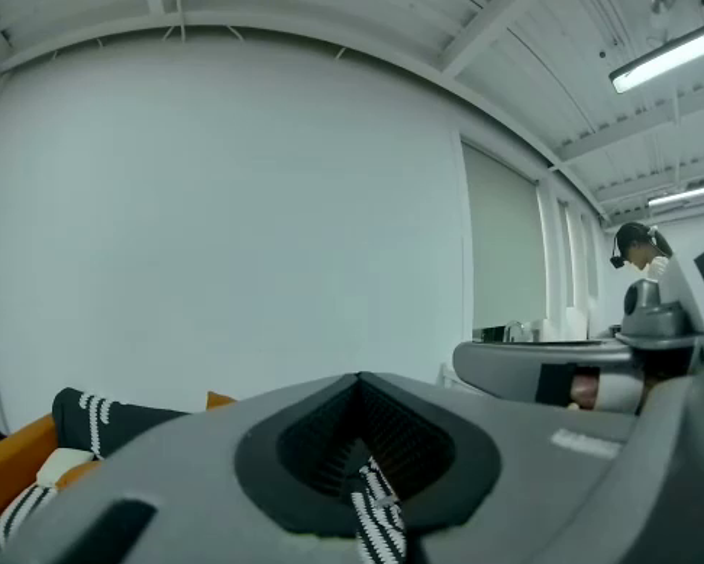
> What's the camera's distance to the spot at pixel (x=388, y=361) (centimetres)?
It's about 108.2cm away.
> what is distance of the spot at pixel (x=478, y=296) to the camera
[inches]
It's about 61.2in away.
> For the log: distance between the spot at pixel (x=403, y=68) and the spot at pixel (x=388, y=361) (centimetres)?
Straight line: 207.4cm.
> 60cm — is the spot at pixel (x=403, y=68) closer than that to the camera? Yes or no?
no
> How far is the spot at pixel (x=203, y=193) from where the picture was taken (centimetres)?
Around 81.1cm.
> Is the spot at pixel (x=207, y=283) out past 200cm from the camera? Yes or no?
no
